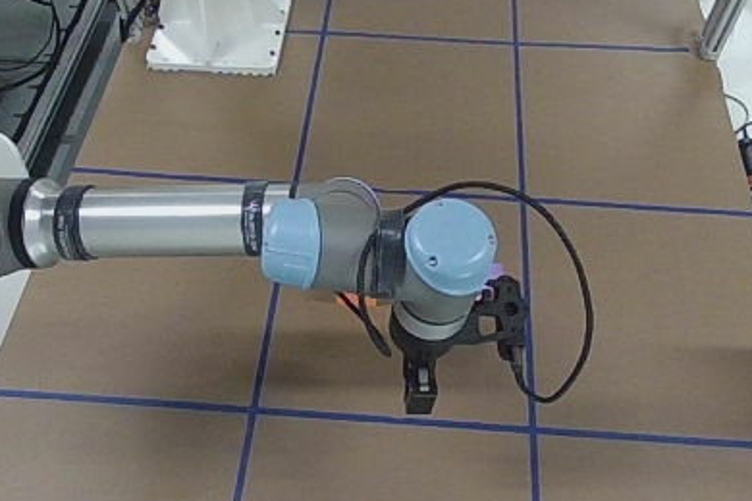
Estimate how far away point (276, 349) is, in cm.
107.5
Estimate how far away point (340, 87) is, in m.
1.39
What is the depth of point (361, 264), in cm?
58.5
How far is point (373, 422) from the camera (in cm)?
100.9
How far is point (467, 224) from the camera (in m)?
0.58
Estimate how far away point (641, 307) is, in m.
1.12
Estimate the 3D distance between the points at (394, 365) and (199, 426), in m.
0.29
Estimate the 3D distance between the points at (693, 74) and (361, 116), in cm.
66.1
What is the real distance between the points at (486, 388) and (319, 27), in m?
0.84
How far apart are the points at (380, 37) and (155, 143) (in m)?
0.50
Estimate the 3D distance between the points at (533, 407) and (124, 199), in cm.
63.6
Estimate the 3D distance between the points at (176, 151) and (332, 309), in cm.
44.1
